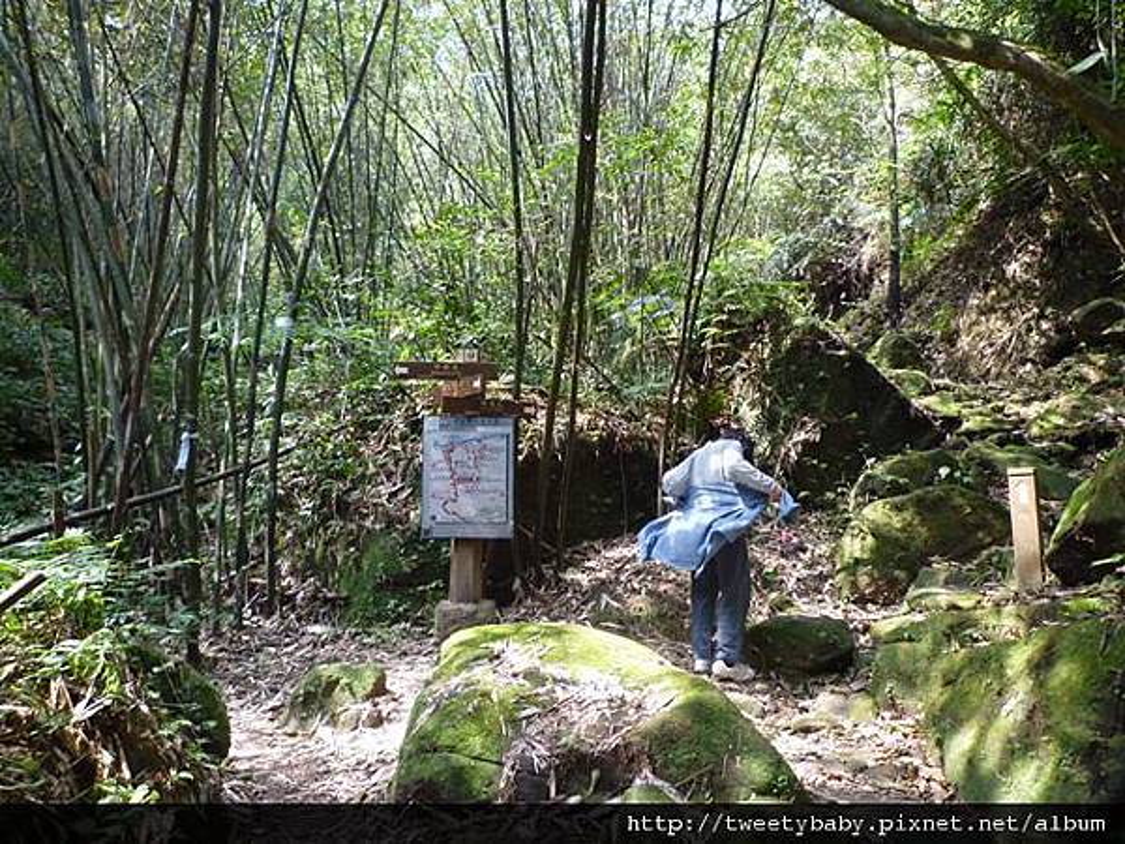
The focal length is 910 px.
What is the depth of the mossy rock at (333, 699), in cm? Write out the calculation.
Endpoints: (281, 723), (384, 668)
Physical size ≈ 44.2 cm
Size in the image = √((384 − 281)² + (723 − 668)²) = 117 px
Distance from the camera = focal length × physical size / size in the image = 910 × 44.2 / 117 = 343.8 cm
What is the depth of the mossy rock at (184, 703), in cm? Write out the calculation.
Endpoints: (132, 647), (228, 755)
Physical size ≈ 40.4 cm
Size in the image = √((228 − 132)² + (755 − 647)²) = 144 px
Distance from the camera = focal length × physical size / size in the image = 910 × 40.4 / 144 = 255.3 cm
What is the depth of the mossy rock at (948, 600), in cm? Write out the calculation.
Endpoints: (904, 599), (983, 598)
Physical size ≈ 34.2 cm
Size in the image = √((983 − 904)² + (599 − 598)²) = 79 px
Distance from the camera = focal length × physical size / size in the image = 910 × 34.2 / 79 = 393.9 cm
